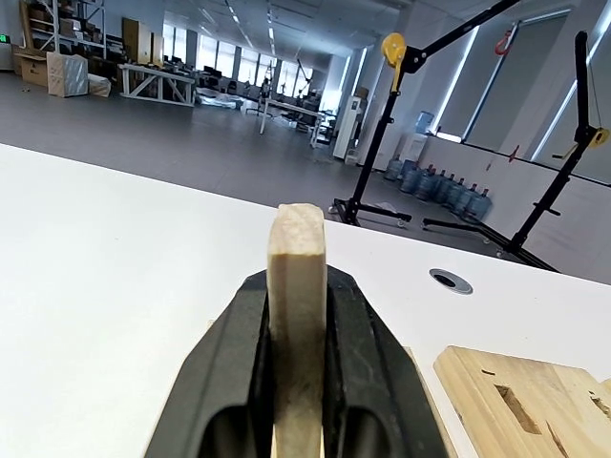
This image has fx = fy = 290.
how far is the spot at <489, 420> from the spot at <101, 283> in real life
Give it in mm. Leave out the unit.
292
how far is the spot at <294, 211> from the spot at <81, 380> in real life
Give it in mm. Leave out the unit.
175
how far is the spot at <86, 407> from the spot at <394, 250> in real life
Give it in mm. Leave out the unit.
401
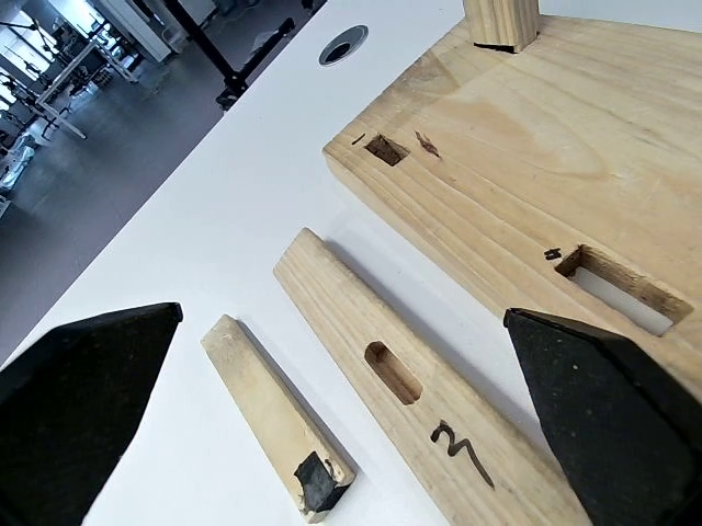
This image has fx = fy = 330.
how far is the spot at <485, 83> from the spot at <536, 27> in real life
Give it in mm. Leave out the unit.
38
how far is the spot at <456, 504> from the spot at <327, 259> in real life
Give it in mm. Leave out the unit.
123
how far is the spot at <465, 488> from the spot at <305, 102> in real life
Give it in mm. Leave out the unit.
349
